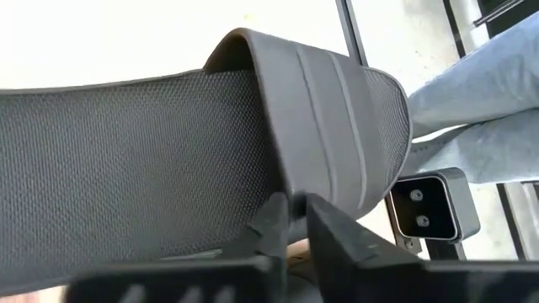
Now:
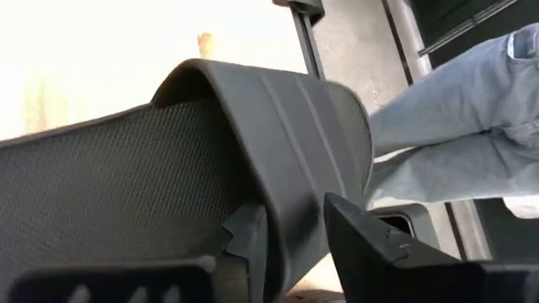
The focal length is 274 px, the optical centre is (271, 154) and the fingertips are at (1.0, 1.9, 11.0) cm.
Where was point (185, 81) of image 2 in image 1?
[232, 51]
